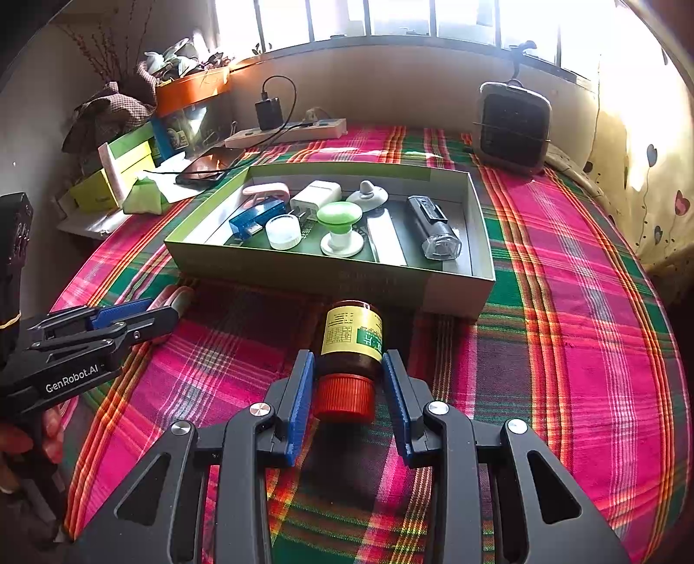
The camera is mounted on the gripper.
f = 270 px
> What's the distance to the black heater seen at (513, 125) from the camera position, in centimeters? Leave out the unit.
26.6
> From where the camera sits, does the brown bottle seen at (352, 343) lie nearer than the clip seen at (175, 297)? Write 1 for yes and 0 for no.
1
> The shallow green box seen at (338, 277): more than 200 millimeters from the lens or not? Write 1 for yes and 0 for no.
0
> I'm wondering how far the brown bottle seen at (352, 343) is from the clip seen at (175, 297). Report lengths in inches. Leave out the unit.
5.6
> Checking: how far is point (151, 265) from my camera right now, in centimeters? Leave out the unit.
22.8
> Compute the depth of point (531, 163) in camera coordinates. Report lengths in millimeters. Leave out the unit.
287
